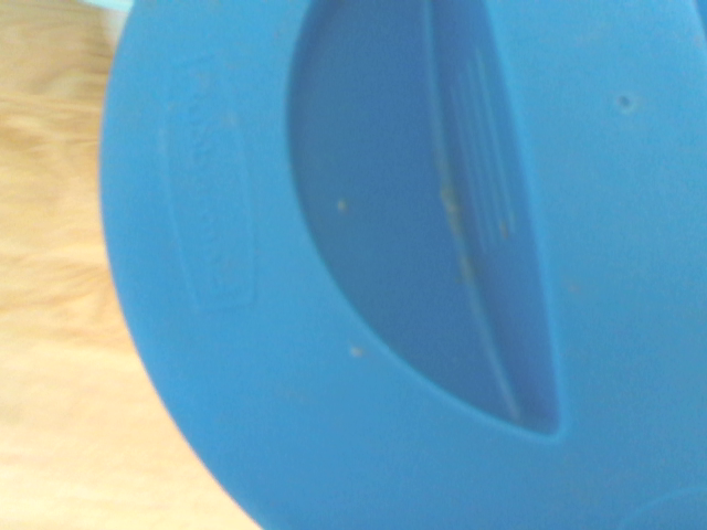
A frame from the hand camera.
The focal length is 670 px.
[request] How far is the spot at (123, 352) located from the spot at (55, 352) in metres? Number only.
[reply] 0.038
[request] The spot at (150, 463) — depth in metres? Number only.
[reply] 0.398
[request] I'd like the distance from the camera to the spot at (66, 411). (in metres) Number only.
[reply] 0.396
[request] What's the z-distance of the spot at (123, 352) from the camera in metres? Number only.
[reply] 0.403
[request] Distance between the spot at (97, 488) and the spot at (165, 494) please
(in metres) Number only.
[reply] 0.038
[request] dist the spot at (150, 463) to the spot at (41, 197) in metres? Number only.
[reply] 0.173
